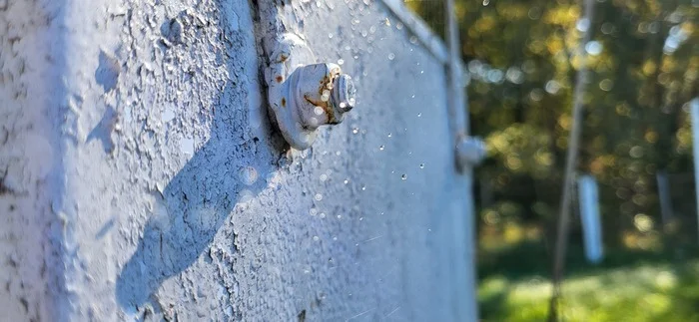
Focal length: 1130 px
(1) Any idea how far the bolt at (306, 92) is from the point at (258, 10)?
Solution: 2.6cm
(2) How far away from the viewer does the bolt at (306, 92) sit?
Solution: 29.1cm
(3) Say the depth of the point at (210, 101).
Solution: 26.9cm
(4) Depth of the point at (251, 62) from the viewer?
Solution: 29.0cm
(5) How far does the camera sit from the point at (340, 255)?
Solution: 34.0cm
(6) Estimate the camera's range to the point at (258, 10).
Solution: 29.7cm
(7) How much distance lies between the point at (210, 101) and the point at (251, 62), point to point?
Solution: 2.6cm
